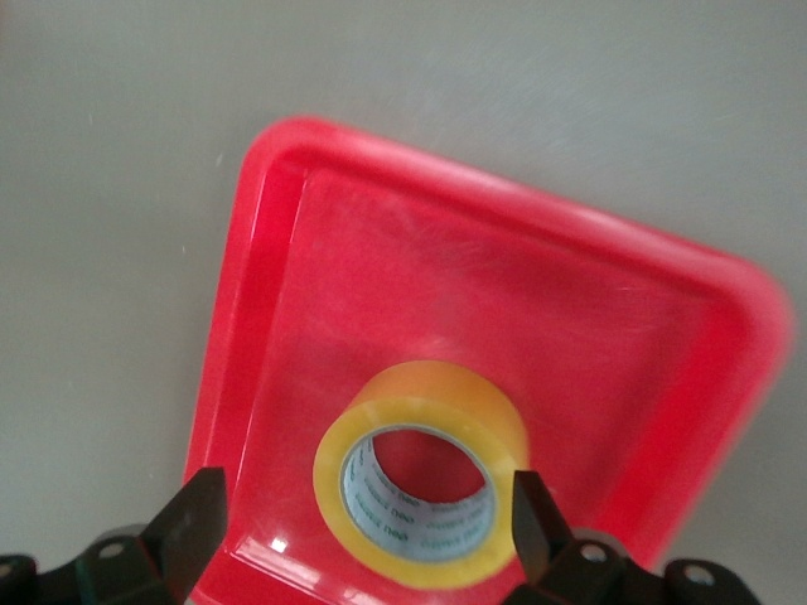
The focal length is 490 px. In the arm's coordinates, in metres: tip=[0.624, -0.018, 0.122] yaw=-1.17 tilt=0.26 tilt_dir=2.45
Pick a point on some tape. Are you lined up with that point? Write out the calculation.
Tape: at (419, 542)
Going straight down, the gripper lands at: (419, 390)
Gap right in the picture ≈ -0.003 m
Gap up in the picture ≈ -0.097 m
Picture right, in the arm's axes = (cos(yaw), sin(yaw)) = (cos(-1.17), sin(-1.17)) = (0.390, -0.921)
Picture up, in the arm's axes = (-sin(yaw), cos(yaw)) = (0.921, 0.390)
Move = gap right × picture right + gap up × picture up = -0.003 × (0.390, -0.921) + (-0.097) × (0.921, 0.390) = (-0.091, -0.035) m
Target = tip + move = (0.624, -0.018) + (-0.091, -0.035) = (0.533, -0.053) m
Distance to move = √((-0.091)² + (-0.035)²) = 0.097 m
Lined up (within 0.02 m)? 0.097 ≥ 0.02, so no
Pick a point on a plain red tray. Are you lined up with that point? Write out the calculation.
Plain red tray: at (634, 340)
Going straight down, the gripper lands at: (419, 390)
Gap right in the picture ≈ 0.105 m
Gap up in the picture ≈ 0.019 m
Picture right, in the arm's axes = (cos(yaw), sin(yaw)) = (cos(-1.17), sin(-1.17)) = (0.390, -0.921)
Picture up, in the arm's axes = (-sin(yaw), cos(yaw)) = (0.921, 0.390)
Move = gap right × picture right + gap up × picture up = 0.105 × (0.390, -0.921) + 0.019 × (0.921, 0.390) = (0.058, -0.089) m
Target = tip + move = (0.624, -0.018) + (0.058, -0.089) = (0.682, -0.107) m
Distance to move = √(0.058² + (-0.089)²) = 0.106 m
Lined up (within 0.02 m)? 0.106 ≥ 0.02, so no
